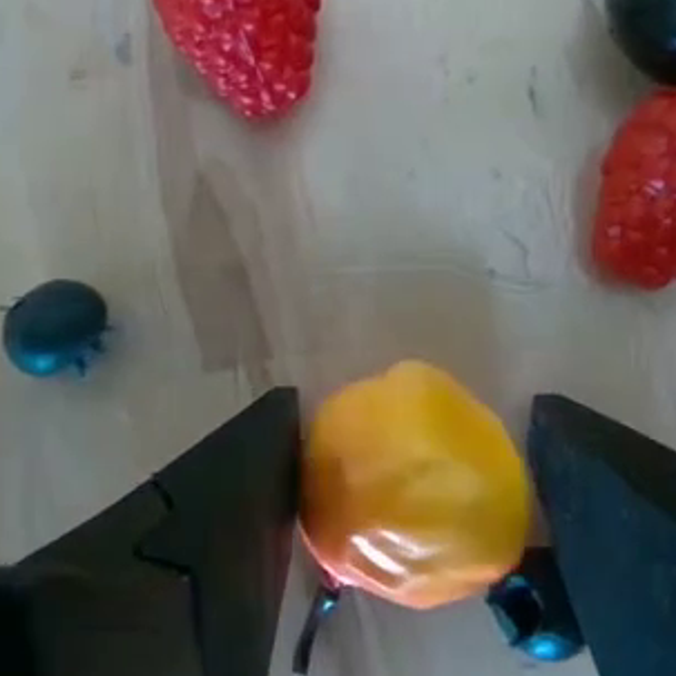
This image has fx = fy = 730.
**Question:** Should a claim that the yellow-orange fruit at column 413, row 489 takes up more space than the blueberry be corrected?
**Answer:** No.

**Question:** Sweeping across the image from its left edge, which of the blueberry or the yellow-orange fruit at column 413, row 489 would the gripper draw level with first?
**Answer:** The blueberry.

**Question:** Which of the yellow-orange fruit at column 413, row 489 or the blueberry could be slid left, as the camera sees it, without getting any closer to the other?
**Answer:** The blueberry.

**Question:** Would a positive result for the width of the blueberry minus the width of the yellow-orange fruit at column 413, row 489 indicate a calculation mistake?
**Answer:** Yes.

